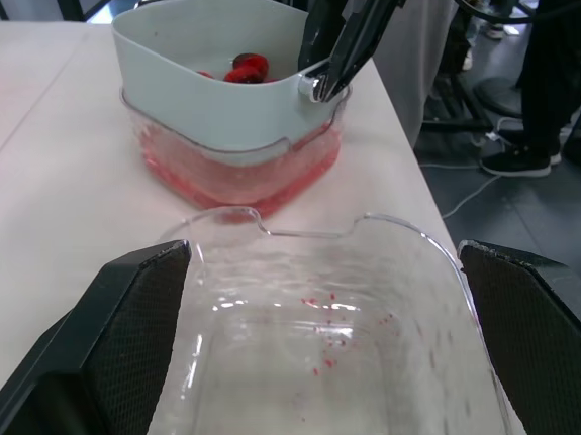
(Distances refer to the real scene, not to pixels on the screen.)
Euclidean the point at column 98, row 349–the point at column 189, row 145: 24 centimeters.
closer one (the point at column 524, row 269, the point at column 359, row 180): The point at column 524, row 269.
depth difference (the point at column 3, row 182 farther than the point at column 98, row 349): 30 centimeters.
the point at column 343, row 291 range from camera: 28 centimeters.
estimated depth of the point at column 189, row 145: 28 centimeters.
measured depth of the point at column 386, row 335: 25 centimeters.
